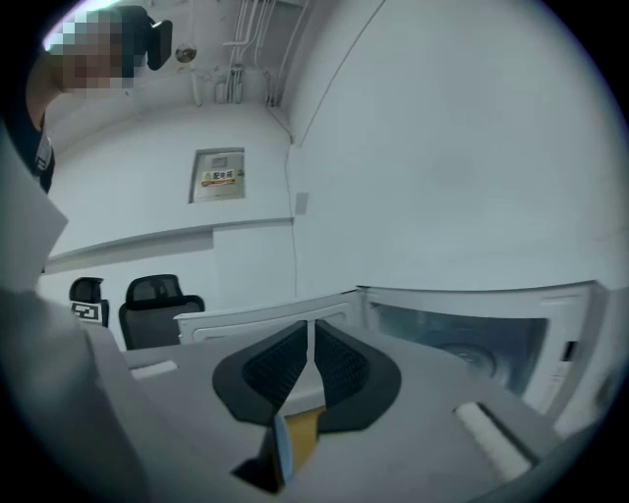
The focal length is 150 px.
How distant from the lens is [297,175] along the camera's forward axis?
4.100 ft

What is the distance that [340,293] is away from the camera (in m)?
0.273

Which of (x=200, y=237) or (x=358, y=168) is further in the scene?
(x=200, y=237)

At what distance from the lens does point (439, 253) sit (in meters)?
0.364

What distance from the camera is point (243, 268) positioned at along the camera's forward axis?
107.7 cm

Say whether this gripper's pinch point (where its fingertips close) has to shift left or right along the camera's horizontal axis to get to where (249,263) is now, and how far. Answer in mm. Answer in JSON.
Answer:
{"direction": "left", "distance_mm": 492}

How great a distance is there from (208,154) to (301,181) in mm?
938

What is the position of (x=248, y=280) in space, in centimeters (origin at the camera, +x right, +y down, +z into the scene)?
(-50.0, 24.4, 107.5)

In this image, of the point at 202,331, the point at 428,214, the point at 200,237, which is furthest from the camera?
the point at 200,237

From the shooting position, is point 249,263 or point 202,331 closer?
point 202,331

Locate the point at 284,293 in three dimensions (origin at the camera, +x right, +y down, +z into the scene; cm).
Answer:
(-23.3, 36.0, 116.1)

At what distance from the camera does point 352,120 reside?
60.0 centimetres

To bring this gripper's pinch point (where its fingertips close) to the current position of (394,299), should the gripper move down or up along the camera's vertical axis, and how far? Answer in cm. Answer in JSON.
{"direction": "down", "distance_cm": 2.8}

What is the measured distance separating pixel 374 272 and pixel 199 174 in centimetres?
155.1

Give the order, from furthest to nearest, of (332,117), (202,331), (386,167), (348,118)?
(332,117)
(348,118)
(386,167)
(202,331)

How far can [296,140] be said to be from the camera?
1276 mm

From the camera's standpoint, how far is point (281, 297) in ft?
3.760

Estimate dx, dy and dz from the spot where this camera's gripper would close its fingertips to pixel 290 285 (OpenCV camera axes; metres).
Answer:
(-0.182, 0.248, 1.084)

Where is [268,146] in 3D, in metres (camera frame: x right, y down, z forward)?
(-0.444, -1.016, 1.282)

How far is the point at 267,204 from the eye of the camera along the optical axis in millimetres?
1193

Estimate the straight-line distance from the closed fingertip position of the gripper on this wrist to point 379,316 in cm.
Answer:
25.5

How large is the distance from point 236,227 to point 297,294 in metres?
0.735

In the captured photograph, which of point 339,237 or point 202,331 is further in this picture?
point 339,237

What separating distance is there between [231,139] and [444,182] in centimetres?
170.9

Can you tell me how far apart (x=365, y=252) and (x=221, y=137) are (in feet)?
5.509

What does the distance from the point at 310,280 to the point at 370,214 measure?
2.578 ft

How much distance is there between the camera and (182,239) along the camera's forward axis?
0.993 meters
